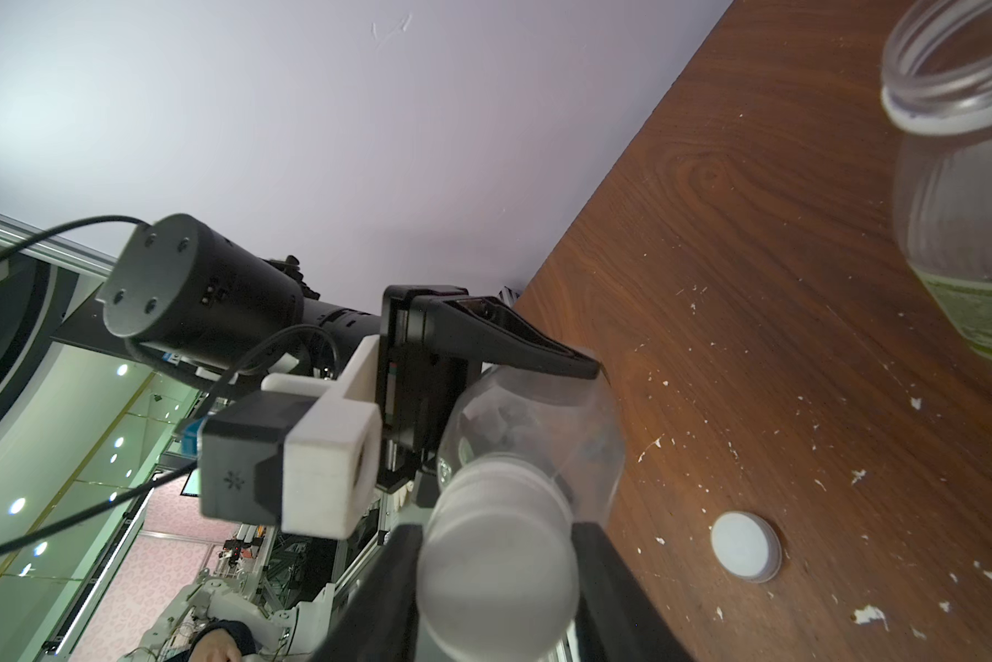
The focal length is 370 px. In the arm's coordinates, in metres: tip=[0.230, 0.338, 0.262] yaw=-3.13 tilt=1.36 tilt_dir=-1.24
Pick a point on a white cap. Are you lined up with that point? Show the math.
White cap: pixel (497, 589)
Going straight down, the gripper lands at: (862, 620)
Gap right in the image ≈ 0.015 m, after correcting for the viewing angle (in raw pixels, the point is left of the landing spot)
Gap up in the image ≈ -0.011 m, after correcting for the viewing angle (in raw pixels, the point is above the landing spot)
Image right, in the arm's axes = (cos(yaw), sin(yaw)) = (cos(-3.13), sin(-3.13)) = (-1.000, -0.012)
Image up, in the arm's axes = (-sin(yaw), cos(yaw)) = (0.012, -1.000)
Move = gap right · image right + gap up · image up = 0.015 · (-1.000, -0.012) + (-0.011) · (0.012, -1.000) = (-0.015, 0.011) m
Target = tip + move = (0.230, 0.338) + (-0.015, 0.011) = (0.215, 0.349) m
Length of the move = √((-0.015)² + 0.011²) = 0.019 m
Lined up (within 0.02 m)? 0.019 < 0.02, so yes
